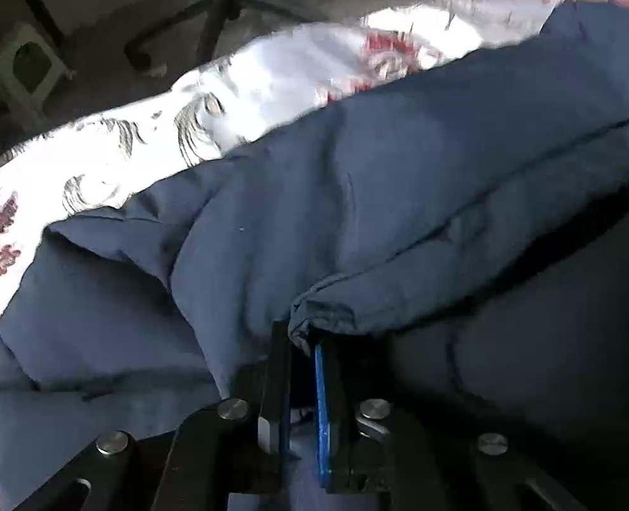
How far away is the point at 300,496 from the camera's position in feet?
0.297

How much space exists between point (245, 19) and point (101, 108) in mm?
509

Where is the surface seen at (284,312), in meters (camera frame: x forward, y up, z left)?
(0.111, -0.017, 0.009)

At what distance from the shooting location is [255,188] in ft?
0.413

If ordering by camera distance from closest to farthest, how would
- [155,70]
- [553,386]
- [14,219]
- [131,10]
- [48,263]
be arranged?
1. [553,386]
2. [48,263]
3. [14,219]
4. [155,70]
5. [131,10]

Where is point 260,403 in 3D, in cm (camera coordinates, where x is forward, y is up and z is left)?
(8.2, -3.4, 1.2)

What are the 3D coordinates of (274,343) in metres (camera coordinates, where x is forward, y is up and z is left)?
(0.100, -0.023, 0.011)

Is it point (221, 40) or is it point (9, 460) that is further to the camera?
point (221, 40)

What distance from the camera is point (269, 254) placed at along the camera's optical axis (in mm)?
115

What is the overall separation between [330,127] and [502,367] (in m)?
0.094

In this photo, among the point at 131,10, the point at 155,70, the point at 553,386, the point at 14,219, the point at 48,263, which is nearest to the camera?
the point at 553,386

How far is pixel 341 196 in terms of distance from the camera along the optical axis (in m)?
0.116

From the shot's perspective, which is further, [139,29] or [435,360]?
[139,29]

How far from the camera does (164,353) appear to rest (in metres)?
0.128

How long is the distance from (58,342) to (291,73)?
192 millimetres

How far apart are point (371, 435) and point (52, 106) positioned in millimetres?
1311

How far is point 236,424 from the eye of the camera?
0.073 meters

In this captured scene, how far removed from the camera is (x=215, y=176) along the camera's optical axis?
0.138 m

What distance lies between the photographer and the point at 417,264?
10.0cm

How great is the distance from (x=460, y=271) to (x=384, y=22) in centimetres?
22.1

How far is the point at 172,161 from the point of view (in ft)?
0.657

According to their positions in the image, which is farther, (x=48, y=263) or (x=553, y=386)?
(x=48, y=263)

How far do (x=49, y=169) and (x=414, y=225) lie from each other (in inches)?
9.17
